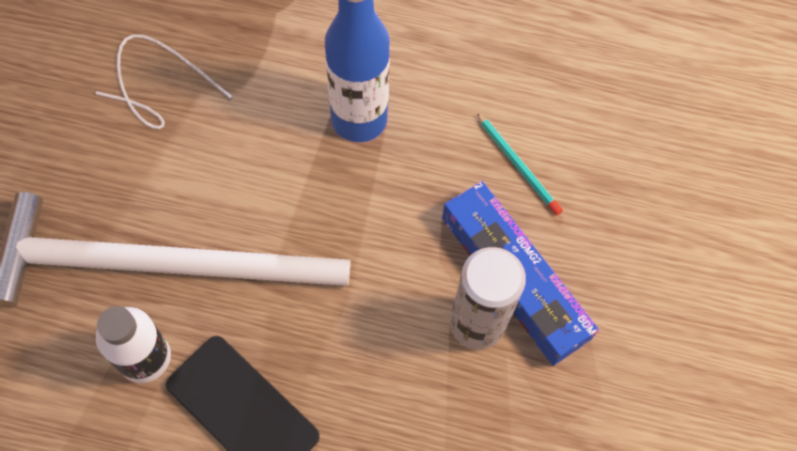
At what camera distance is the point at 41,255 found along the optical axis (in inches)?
33.88

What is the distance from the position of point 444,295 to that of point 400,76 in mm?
253

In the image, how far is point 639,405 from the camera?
2.758 ft

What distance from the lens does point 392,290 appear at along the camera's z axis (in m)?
0.880

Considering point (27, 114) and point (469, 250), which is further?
point (27, 114)

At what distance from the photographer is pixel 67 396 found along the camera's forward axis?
83.1 centimetres

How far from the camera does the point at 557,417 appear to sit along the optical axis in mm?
834

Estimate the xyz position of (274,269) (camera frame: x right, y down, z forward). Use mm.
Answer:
(-117, 42, 860)

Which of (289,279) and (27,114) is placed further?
(27,114)

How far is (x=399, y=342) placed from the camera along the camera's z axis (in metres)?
0.859

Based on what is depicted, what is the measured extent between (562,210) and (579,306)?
0.116m

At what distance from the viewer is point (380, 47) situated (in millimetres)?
814

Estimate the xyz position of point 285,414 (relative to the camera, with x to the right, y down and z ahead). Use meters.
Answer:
(-0.103, 0.172, 0.821)

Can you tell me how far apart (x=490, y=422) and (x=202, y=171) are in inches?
15.04

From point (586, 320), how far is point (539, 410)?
93mm

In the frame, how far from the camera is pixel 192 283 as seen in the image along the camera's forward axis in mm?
877

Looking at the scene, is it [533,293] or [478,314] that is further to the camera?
[533,293]
